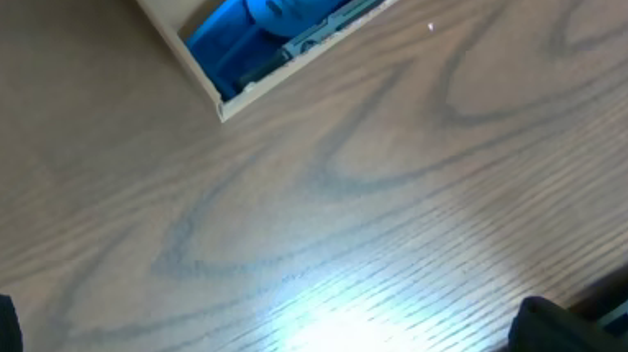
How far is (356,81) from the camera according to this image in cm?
36.7

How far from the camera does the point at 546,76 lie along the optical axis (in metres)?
0.386

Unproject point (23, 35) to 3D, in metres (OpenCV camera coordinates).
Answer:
(-0.196, -0.095, 0.335)

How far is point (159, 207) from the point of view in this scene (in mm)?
348

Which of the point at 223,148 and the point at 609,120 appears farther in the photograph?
the point at 609,120

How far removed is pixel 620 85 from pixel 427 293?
20.2 cm

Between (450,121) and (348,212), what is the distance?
9.4 cm

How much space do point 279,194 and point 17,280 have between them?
18.2 cm

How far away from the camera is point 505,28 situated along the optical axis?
0.382 metres

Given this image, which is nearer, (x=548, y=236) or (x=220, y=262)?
(x=220, y=262)

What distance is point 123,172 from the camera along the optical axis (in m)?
0.345

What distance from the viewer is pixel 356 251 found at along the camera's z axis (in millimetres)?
367

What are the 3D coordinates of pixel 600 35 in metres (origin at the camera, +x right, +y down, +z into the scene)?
(0.202, -0.101, 0.392)

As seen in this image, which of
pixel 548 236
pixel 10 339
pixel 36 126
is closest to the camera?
pixel 10 339

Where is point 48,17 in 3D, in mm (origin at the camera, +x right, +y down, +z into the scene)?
(-180, -107, 337)

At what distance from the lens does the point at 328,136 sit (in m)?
0.364

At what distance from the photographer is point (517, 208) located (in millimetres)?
383

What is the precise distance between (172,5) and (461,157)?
8.77 inches

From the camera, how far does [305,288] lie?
362 millimetres

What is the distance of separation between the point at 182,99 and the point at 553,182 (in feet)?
0.857

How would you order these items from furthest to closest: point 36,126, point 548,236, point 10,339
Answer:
point 548,236, point 36,126, point 10,339

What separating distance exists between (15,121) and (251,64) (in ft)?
0.534
